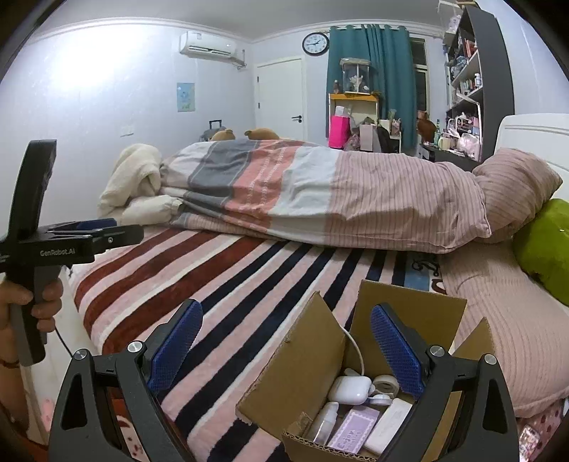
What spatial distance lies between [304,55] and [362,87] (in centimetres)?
108.1

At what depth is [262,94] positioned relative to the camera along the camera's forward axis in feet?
9.639

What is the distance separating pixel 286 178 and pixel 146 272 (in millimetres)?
480

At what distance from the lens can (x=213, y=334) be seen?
0.355 metres

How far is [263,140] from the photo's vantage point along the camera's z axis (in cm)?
75.5

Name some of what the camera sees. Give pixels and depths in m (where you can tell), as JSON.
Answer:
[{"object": "white bar", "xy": [388, 425]}, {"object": "purple card", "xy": [354, 428]}, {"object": "white earbud case", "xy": [349, 389], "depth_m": 0.216}, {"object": "white bottle", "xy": [325, 421], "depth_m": 0.187}, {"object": "tape roll", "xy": [386, 384], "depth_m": 0.224}, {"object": "open cardboard box", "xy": [302, 366], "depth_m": 0.174}]

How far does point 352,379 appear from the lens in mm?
228

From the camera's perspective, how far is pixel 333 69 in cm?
215.0

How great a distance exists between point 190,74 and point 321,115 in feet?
6.173

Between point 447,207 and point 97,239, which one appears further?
point 447,207

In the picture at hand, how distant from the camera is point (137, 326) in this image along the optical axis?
1.132 ft

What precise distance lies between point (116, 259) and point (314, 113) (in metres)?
3.039

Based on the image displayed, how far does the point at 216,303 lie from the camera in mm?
422

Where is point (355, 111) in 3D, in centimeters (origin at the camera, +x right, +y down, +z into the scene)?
(91.7, -168.3, 233.8)

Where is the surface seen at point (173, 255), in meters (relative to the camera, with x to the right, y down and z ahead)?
(-0.314, 0.037, 0.572)

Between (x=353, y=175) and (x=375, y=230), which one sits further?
(x=353, y=175)

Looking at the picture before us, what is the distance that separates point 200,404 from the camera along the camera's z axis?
0.762 ft

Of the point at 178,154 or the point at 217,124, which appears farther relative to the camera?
the point at 217,124
